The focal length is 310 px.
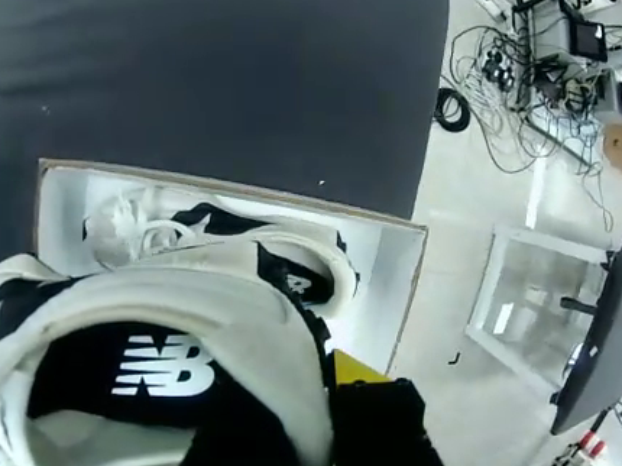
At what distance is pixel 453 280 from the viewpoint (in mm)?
1275

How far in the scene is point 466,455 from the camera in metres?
1.60

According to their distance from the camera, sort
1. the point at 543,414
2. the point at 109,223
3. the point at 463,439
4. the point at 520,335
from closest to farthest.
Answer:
the point at 109,223, the point at 520,335, the point at 463,439, the point at 543,414

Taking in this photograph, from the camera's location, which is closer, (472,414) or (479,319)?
(479,319)

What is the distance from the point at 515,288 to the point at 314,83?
1.57 m

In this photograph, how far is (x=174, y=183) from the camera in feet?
0.74

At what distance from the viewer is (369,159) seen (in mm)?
344

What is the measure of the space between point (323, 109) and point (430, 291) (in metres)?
1.14

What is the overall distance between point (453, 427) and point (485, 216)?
133.3 centimetres

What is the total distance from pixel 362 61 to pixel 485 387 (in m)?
1.89

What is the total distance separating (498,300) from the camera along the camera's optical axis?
132.7cm

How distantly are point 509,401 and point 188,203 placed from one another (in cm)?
230.7

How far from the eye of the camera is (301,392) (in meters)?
0.08

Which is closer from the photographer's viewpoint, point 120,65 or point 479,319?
point 120,65

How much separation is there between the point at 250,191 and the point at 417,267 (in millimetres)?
157

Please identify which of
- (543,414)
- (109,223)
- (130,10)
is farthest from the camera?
(543,414)

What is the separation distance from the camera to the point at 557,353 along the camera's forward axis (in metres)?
1.56

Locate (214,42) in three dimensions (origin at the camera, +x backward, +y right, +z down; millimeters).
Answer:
(-296, -112, -225)

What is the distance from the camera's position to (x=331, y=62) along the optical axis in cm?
31.9

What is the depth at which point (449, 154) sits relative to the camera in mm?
1172

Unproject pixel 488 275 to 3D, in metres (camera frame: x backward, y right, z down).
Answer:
(-1.267, 0.843, 0.196)

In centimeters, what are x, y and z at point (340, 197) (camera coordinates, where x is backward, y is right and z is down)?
(-34.6, 3.4, -4.1)

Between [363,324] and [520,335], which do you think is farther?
[520,335]
